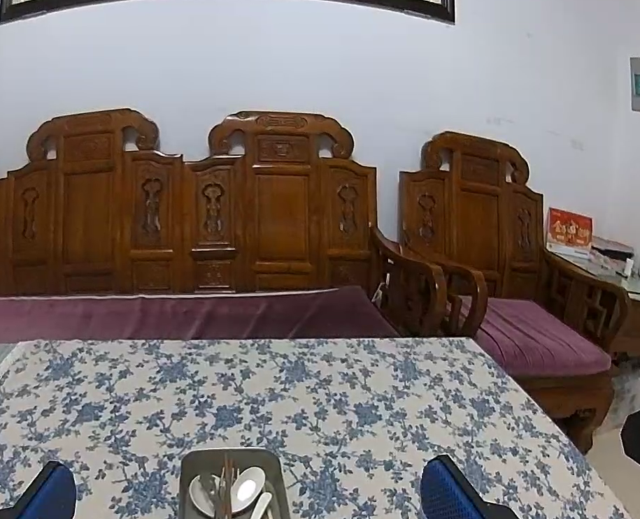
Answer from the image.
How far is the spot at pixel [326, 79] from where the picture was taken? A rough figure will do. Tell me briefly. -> The depth is 1.5 meters.
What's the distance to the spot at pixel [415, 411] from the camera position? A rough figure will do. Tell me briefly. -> 0.7 meters from the camera.
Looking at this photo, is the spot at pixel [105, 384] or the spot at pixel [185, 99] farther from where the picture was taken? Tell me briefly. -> I think the spot at pixel [185, 99].
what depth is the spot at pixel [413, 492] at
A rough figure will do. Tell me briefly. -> 0.5 meters from the camera.
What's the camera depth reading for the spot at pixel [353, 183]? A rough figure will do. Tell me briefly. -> The depth is 1.6 meters.
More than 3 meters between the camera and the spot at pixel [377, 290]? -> no
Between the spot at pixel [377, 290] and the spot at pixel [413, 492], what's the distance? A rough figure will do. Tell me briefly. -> The distance is about 1.0 meters.
